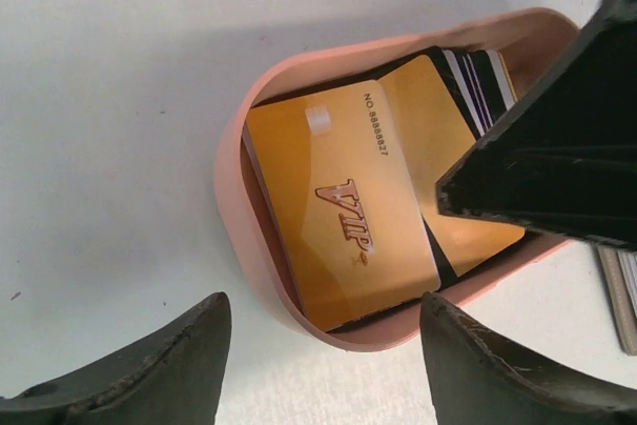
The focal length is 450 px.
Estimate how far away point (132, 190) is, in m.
0.161
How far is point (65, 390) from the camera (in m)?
0.072
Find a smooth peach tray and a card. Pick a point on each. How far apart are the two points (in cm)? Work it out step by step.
Smooth peach tray: at (529, 34), depth ≈ 20.9 cm
Card: at (334, 176), depth ≈ 16.9 cm
Gap across the image ≈ 11.7 cm
Depth gap = 20.9 − 16.9 = 4.0 cm
Total distance = √(gap across the image² + depth gap²) = √(11.7² + 4.0²) = 12.4 cm
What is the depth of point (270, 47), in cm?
18.8
